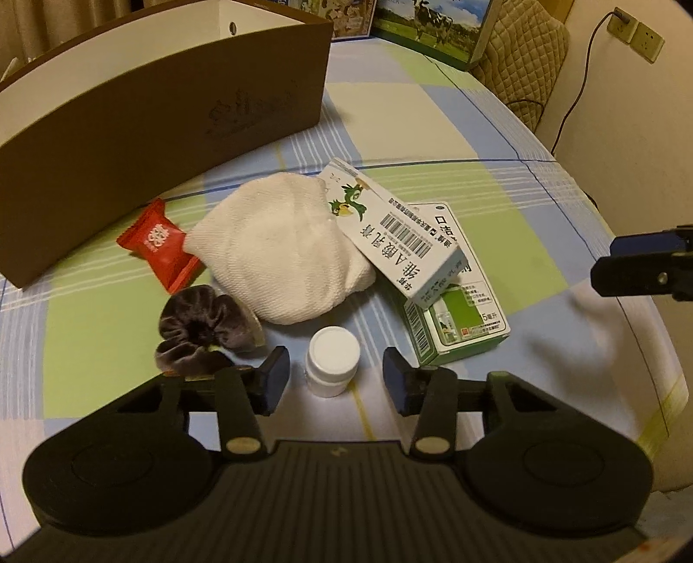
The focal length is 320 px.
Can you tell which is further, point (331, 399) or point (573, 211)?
point (573, 211)

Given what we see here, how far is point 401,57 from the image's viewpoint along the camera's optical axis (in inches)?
18.27

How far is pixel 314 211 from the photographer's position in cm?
17.8

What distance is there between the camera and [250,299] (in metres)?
0.172

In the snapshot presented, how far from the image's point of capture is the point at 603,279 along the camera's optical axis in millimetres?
114

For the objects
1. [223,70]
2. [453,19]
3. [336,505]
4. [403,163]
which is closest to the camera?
[336,505]

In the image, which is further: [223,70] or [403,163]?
[403,163]

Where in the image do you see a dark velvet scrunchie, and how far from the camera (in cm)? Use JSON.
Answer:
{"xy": [199, 333], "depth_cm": 15.9}

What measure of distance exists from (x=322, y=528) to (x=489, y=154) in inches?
15.63

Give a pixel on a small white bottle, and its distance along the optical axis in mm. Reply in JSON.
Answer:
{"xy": [332, 365], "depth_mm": 139}

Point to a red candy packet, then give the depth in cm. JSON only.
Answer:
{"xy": [158, 244], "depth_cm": 19.6}

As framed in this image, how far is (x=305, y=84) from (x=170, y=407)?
0.924 feet

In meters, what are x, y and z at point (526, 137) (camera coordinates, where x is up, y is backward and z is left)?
(0.203, -0.387, -0.277)

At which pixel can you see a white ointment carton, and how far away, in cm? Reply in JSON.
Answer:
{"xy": [390, 229], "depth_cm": 18.5}

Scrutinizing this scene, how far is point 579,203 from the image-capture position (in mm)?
326

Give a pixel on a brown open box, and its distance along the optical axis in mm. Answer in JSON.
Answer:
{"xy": [151, 126], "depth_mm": 187}

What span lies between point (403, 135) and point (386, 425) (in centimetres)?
29.2

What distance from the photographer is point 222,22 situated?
1.073 feet

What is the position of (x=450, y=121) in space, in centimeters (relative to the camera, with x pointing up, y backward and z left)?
(19.8, -36.6, -14.4)

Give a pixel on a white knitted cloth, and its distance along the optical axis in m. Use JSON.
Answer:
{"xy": [277, 251], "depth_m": 0.168}

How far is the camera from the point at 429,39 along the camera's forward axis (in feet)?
1.505

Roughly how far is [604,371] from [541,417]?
24.4 centimetres

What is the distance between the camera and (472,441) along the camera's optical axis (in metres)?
0.170
